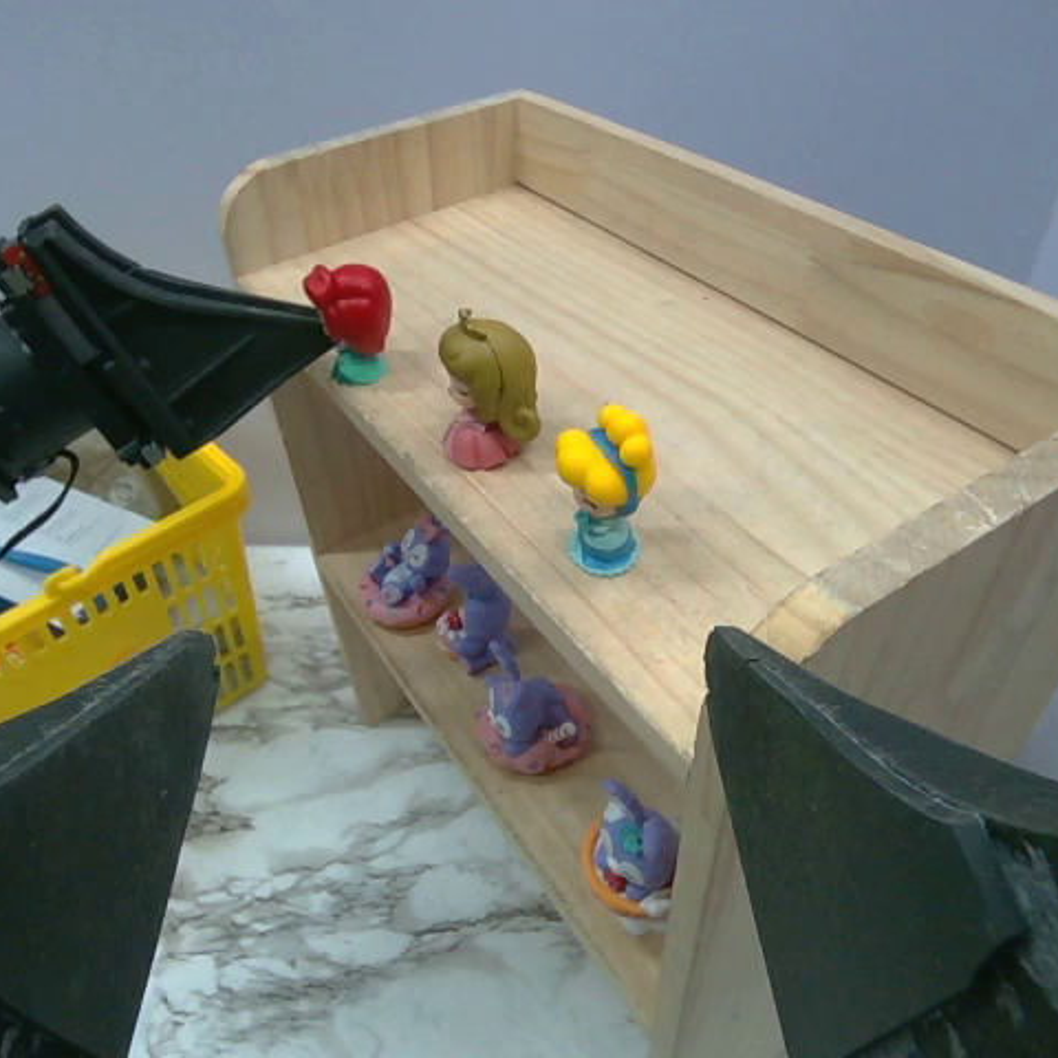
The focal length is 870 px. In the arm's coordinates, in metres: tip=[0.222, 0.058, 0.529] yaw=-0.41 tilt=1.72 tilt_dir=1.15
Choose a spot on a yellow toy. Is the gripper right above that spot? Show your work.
Yellow toy: pixel (605, 461)
Where the gripper would land: (495, 904)
Error right in the picture ≈ 0.038 m
Error up in the picture ≈ 0.111 m
Picture right, in the arm's axes = (cos(yaw), sin(yaw)) = (cos(-0.41), sin(-0.41)) = (0.917, -0.399)
Picture up, in the arm's axes = (-sin(yaw), cos(yaw)) = (0.399, 0.917)
Move = error right * picture right + error up * picture up = 0.038 * (0.917, -0.399) + 0.111 * (0.399, 0.917) = (0.079, 0.087) m
Goal = tip + move = (0.222, 0.058) + (0.079, 0.087) = (0.301, 0.145) m
Length of the move = sqrt(0.079^2 + 0.087^2) = 0.118 m
Lined up (within 0.02 m)? 0.118 >= 0.02, so no
